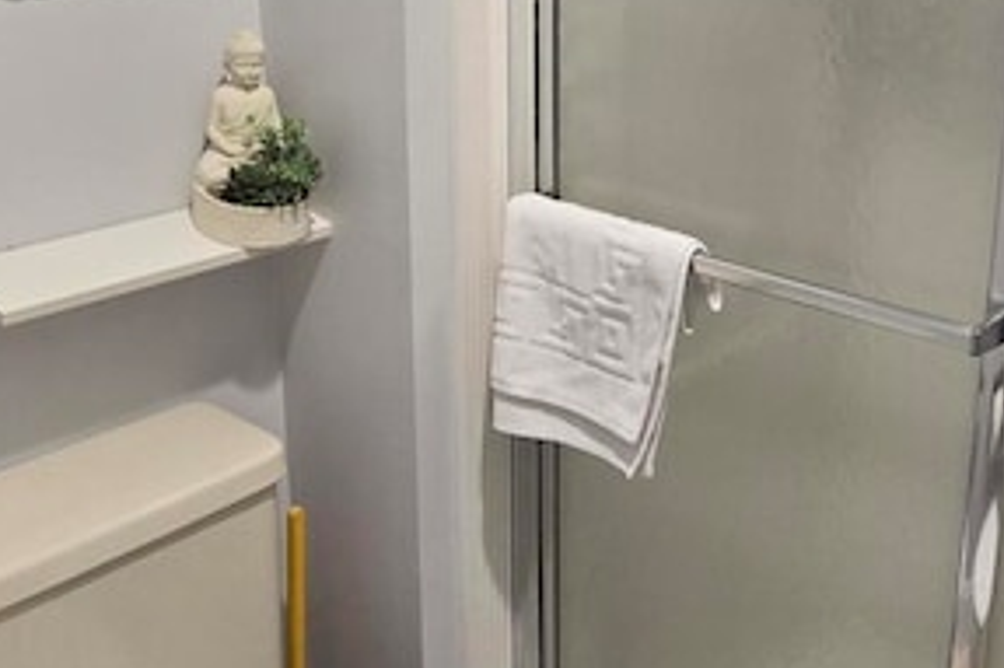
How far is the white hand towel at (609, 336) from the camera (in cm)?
150.1
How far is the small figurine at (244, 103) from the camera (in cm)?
154.1
